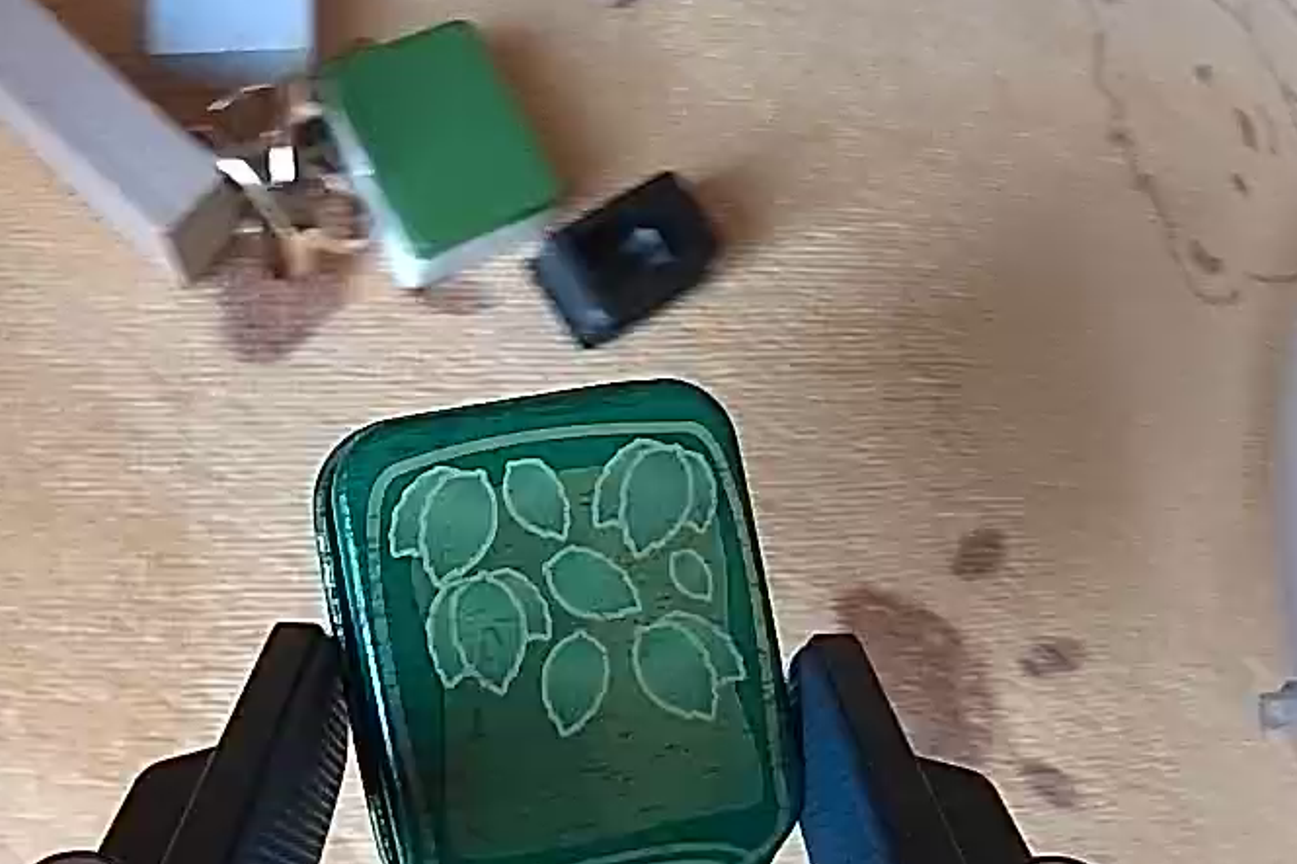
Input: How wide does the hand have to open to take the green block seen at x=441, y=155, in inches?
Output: ~1.2 inches.
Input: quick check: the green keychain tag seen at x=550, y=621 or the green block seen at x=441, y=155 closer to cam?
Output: The green keychain tag.
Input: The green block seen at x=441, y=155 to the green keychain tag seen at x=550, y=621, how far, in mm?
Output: ~108 millimeters.
